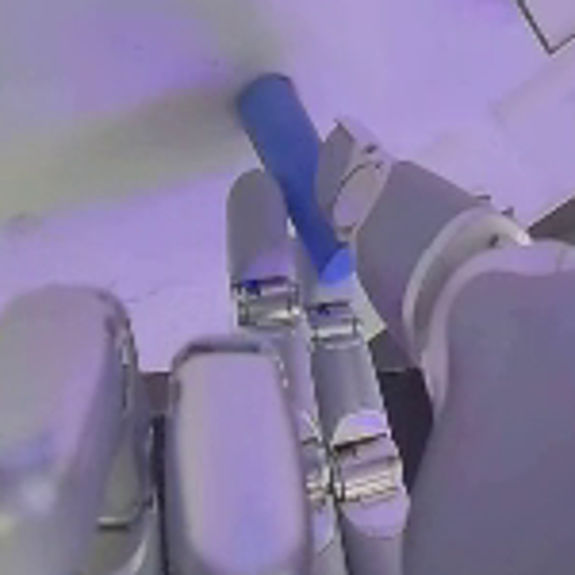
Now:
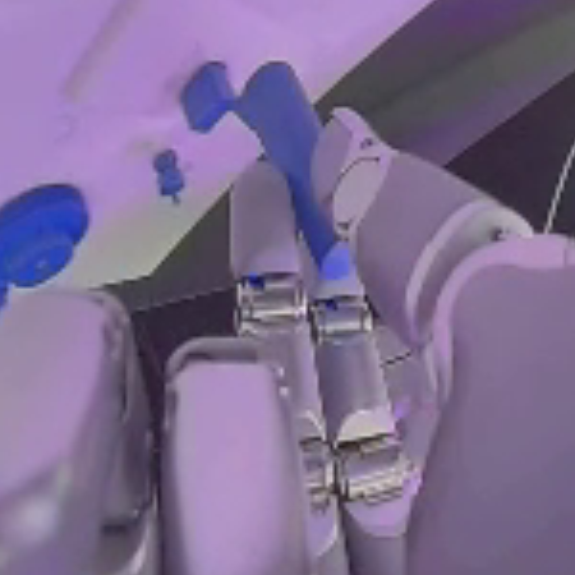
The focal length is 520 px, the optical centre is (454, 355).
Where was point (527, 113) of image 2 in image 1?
out of view
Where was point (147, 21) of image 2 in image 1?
[445, 159]
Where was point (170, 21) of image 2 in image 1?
[462, 161]
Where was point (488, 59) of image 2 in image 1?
out of view
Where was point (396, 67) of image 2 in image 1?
out of view
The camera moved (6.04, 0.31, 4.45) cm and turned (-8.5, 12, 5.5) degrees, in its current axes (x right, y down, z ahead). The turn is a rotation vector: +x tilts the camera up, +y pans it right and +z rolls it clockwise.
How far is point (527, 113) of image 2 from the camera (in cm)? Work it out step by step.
In image 1: out of view, so can't triangulate
Estimated depth: about 68.8 cm
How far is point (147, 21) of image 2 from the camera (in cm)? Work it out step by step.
In image 1: (445, 159)
Lens distortion: too large to triangulate
Estimated depth: about 16.6 cm
